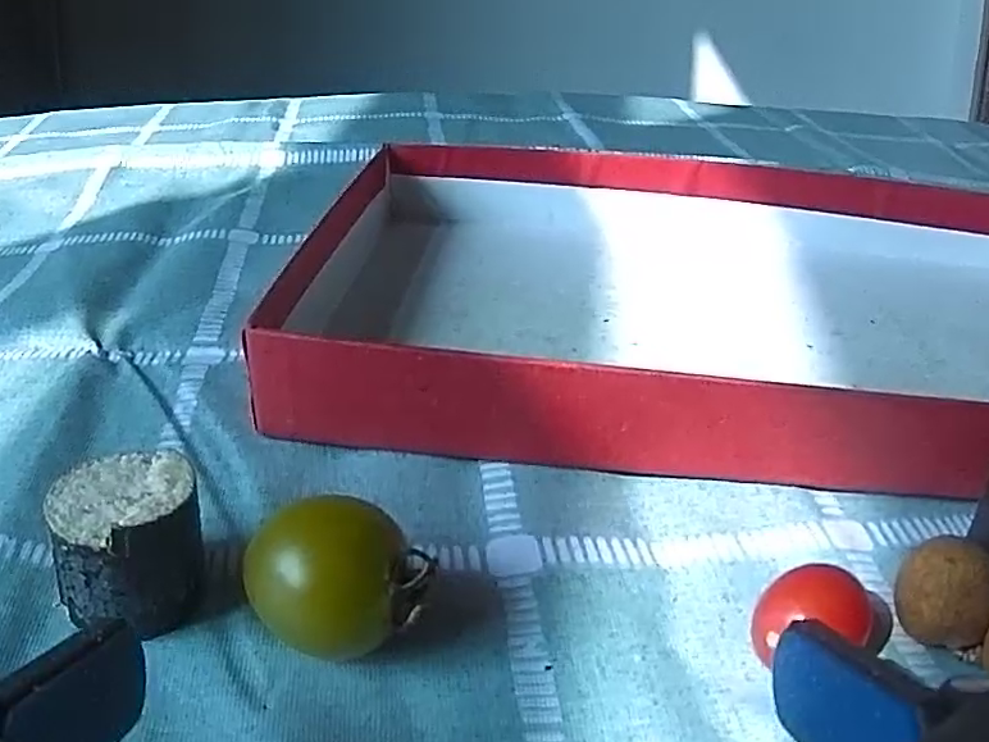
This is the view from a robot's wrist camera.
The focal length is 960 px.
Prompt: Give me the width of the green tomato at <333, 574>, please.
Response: Close to 0.03 m.

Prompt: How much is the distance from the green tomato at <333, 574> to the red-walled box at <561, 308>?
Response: 0.18 m or so.

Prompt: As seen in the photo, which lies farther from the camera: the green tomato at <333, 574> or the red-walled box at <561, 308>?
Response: The red-walled box.

